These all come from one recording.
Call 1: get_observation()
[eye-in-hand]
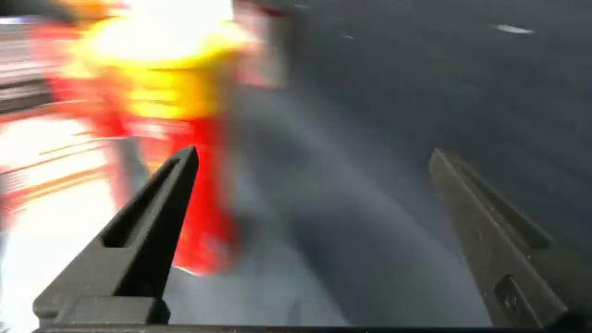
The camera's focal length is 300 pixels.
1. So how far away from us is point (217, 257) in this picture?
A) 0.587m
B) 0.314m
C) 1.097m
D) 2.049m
B
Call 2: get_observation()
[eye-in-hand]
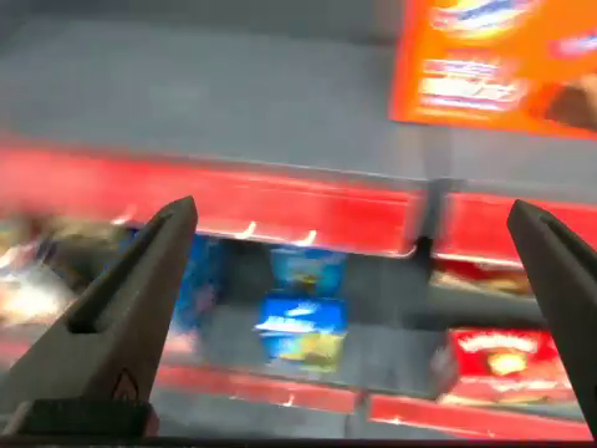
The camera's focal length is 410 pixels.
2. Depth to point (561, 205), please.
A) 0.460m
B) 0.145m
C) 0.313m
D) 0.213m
D
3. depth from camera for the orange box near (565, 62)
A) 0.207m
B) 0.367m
A
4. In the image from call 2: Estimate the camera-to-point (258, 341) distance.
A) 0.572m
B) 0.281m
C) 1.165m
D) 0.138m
A
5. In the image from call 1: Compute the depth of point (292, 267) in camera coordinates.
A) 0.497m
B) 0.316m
B
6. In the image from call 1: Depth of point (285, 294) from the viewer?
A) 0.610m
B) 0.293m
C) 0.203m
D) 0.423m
B
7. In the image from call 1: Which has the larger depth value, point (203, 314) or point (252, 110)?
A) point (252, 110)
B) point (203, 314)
A
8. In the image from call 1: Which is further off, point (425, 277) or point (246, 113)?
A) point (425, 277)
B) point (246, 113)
B
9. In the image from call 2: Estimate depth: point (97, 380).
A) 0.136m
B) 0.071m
B
